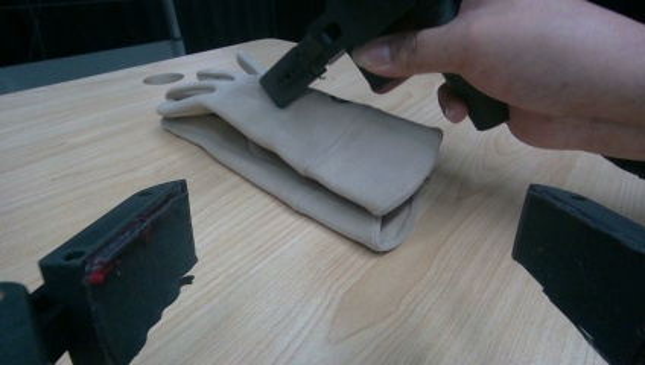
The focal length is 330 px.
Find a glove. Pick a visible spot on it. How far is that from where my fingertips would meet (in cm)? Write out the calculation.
Where the fingertips would meet: pixel (352, 201), depth: about 11.2 cm
Glove: pixel (343, 152), depth: about 19.6 cm
Ahead = object depth - fingertip depth = 19.6 - 11.2 = 8.4 cm
Right of the fingertips: about 0.2 cm
Down from the fingertips: about -2.4 cm
Total distance = sqrt(ahead^2 + right^2 + down^2) = sqrt(8.4^2 + 0.2^2 + (-2.4)^2) = 8.7 cm
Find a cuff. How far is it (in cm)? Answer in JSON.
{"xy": [396, 221], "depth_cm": 19.2}
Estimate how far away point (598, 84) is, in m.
0.136
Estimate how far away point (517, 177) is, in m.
0.234
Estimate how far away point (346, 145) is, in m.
0.198
